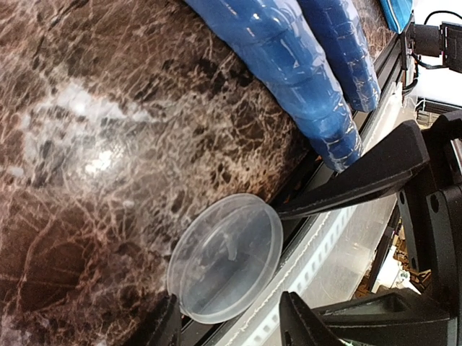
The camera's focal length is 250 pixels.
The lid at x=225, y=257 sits 2 cm from the gripper's fingertips.
